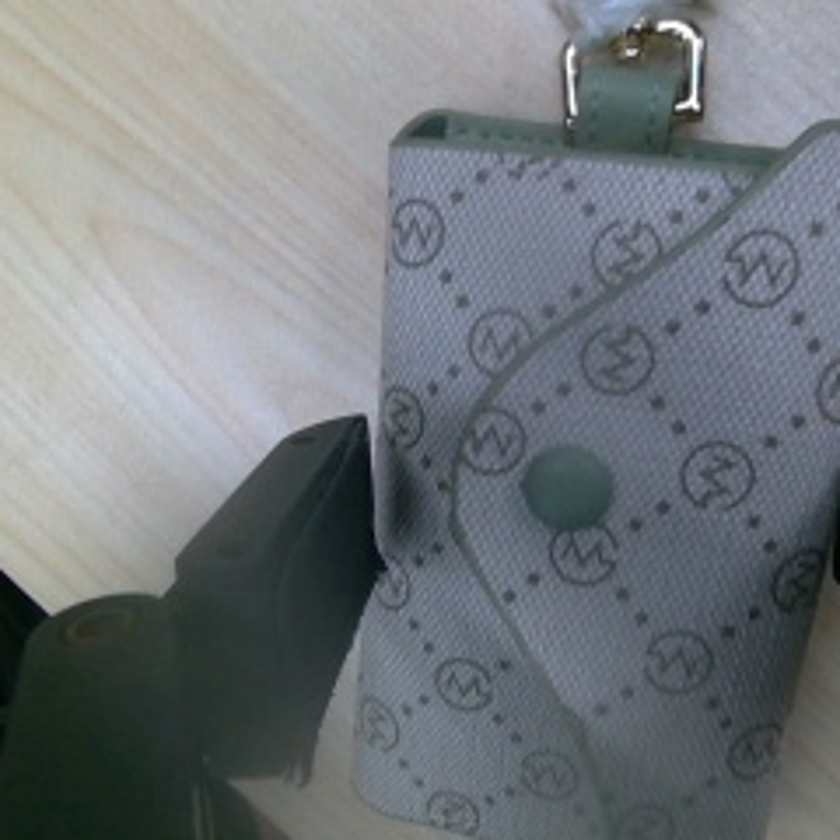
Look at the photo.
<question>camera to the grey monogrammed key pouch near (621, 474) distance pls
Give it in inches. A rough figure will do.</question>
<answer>4 inches</answer>
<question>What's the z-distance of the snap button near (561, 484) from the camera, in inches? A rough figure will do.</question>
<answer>4 inches</answer>
